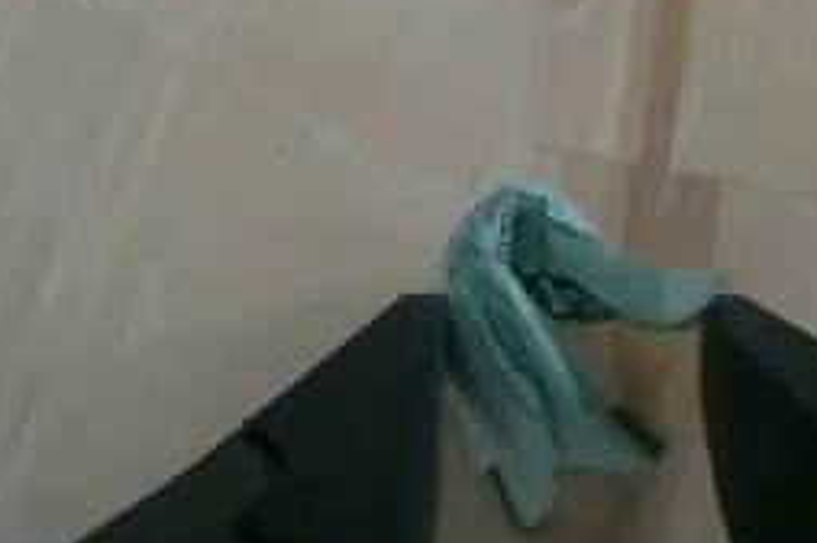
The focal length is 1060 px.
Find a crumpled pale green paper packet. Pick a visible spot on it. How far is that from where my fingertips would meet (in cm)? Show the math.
Where the fingertips would meet: at (591, 353), depth ≈ 10.9 cm
Crumpled pale green paper packet: at (534, 324), depth ≈ 10.6 cm
Ahead = object depth - fingertip depth = 10.6 - 10.9 = -0.3 cm
Right of the fingertips ≈ -0.6 cm
Down from the fingertips ≈ -0.3 cm
Total distance = sqrt(ahead^2 + right^2 + down^2) = sqrt((-0.3)^2 + (-0.6)^2 + (-0.3)^2) = 0.7 cm
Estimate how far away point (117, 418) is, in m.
0.11
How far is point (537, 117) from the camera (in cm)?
13.0
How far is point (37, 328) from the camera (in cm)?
11.8
